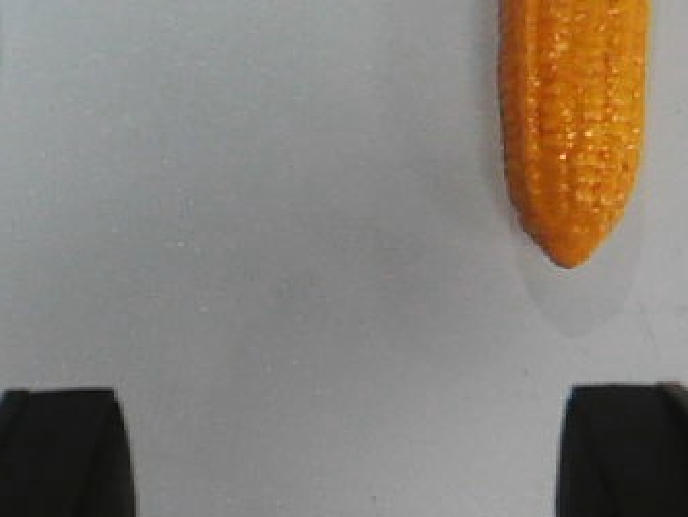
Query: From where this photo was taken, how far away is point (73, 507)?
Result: Roughly 9.0 centimetres
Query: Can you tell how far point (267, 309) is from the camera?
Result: Roughly 31.0 centimetres
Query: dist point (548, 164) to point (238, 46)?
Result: Roughly 10.7 centimetres
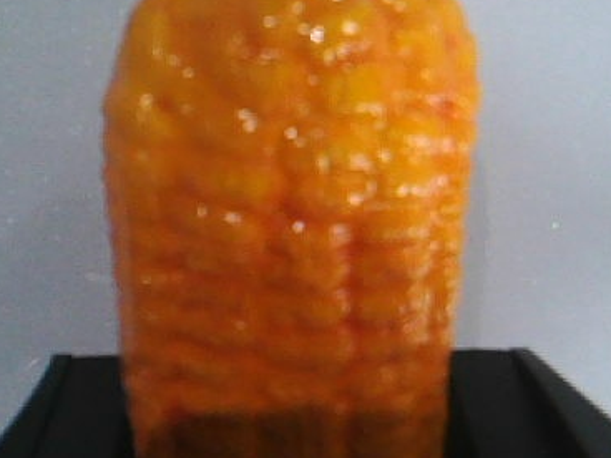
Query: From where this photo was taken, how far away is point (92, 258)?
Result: Roughly 13.0 centimetres
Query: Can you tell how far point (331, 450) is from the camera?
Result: Roughly 8.9 centimetres
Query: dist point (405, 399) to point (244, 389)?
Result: Roughly 1.8 centimetres
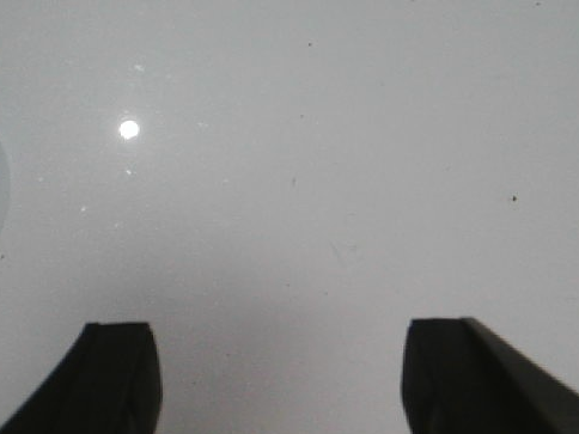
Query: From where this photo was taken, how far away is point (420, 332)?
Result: Roughly 10.6 centimetres
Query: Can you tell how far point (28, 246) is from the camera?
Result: Roughly 38.6 centimetres
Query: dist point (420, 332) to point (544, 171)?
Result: Roughly 35.2 centimetres
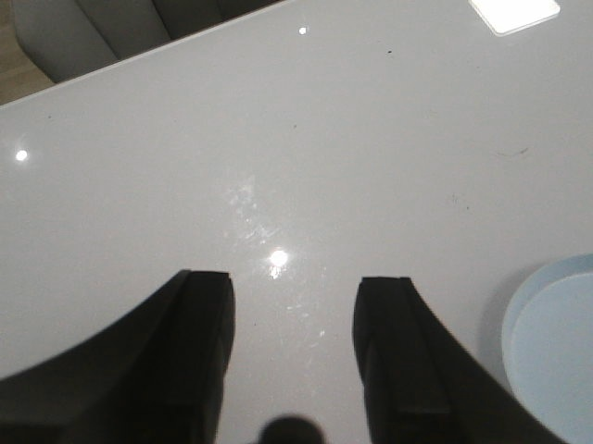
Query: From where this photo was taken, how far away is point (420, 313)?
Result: Roughly 9.8 centimetres
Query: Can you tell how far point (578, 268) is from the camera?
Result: Roughly 40.9 centimetres
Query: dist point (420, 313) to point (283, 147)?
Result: Roughly 47.0 centimetres
